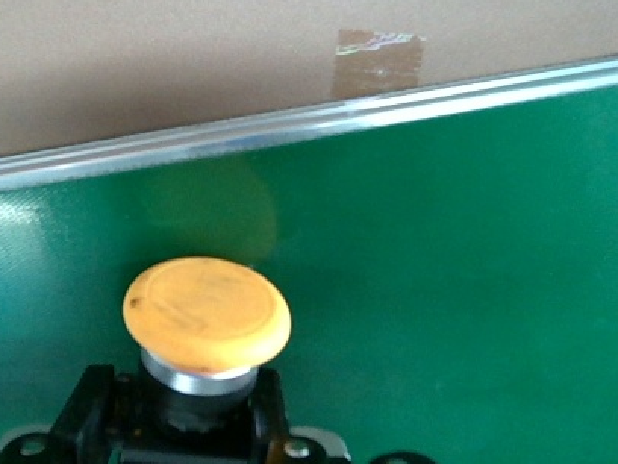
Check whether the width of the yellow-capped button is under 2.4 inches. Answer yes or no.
yes
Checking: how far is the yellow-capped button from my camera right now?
5.3 inches
